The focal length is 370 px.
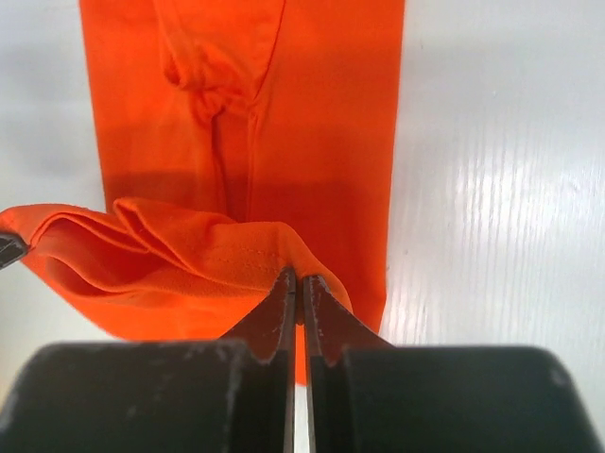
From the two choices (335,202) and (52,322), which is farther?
(52,322)

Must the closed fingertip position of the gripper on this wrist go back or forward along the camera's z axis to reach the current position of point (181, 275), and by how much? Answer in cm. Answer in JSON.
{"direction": "forward", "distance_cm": 3.2}

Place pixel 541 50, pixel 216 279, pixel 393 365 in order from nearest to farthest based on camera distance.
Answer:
pixel 393 365
pixel 216 279
pixel 541 50

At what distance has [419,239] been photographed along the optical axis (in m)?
0.232

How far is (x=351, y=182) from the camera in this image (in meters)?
0.237

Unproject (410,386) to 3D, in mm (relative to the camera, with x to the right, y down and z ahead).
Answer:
(9, 13, 31)

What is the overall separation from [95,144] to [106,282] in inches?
6.41

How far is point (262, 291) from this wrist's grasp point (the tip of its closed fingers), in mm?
22

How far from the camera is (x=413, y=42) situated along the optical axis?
8.43 inches

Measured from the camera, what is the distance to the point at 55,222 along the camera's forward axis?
0.197m

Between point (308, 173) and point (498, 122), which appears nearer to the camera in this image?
point (498, 122)

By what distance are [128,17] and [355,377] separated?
1.019 feet

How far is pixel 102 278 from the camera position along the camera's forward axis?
0.186m

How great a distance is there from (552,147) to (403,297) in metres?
0.123

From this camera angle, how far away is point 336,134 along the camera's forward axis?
0.234 m

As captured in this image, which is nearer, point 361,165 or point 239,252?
point 239,252

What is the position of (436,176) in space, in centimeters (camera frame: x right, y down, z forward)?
(8.0, -3.3, 22.3)

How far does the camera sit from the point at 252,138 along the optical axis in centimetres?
24.9

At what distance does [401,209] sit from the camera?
0.232 metres

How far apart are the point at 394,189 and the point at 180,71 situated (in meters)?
0.151

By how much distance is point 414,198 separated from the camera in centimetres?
22.9

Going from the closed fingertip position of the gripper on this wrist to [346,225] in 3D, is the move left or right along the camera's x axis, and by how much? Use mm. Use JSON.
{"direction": "right", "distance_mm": 29}

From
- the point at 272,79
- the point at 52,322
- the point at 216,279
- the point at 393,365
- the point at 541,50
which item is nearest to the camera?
the point at 393,365

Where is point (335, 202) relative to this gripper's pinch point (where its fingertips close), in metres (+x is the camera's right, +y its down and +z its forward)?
(0.021, -0.036, 0.093)

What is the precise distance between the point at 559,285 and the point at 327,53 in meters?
0.196

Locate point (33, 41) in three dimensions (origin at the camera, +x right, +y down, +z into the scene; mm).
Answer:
(-220, -153, 295)

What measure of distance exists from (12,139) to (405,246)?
0.348 meters
